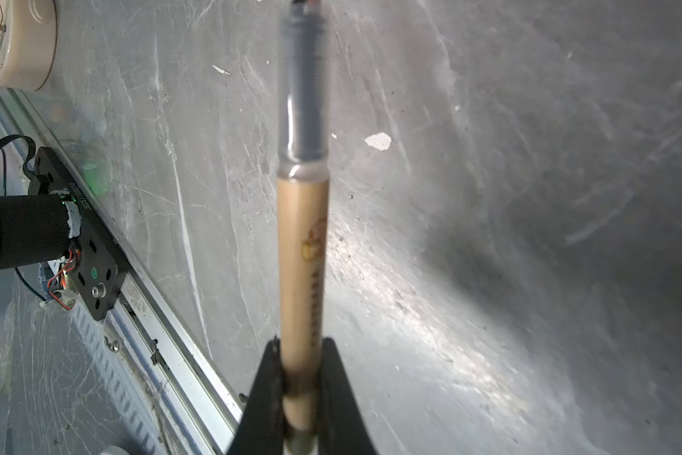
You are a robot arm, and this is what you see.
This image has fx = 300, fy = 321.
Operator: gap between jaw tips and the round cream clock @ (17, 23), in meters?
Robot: Approximately 0.427 m.
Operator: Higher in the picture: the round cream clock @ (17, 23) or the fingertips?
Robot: The round cream clock @ (17, 23).
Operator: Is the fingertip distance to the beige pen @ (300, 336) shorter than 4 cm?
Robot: Yes
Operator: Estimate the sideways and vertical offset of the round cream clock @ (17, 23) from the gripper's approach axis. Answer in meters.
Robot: Left: 0.294 m, up: 0.086 m.
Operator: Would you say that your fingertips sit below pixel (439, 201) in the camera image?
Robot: Yes.
